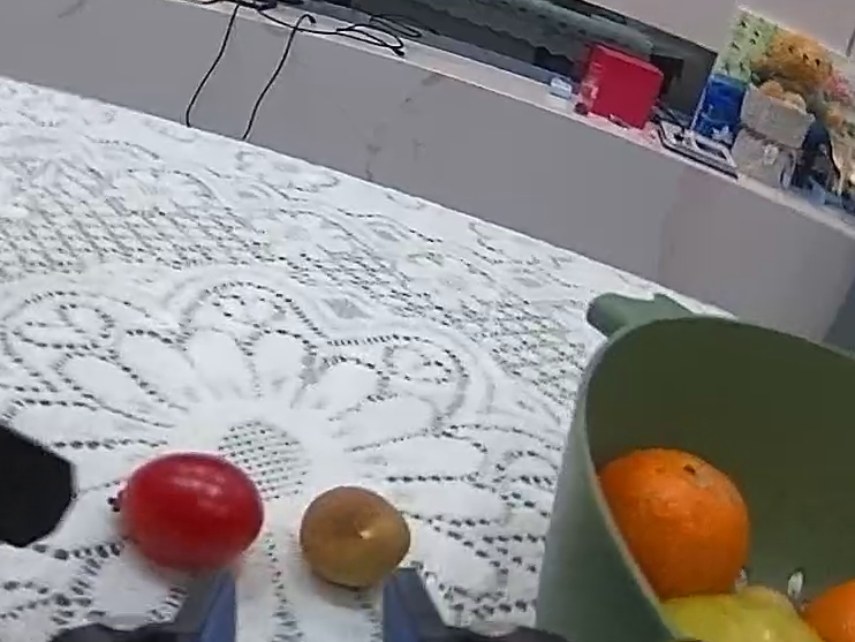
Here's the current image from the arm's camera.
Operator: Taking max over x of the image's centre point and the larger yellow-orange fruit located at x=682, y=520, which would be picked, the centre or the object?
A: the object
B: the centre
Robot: A
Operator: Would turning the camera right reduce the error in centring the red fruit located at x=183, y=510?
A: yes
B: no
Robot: B
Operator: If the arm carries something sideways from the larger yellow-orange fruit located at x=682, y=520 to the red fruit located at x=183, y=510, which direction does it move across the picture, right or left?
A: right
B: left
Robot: B
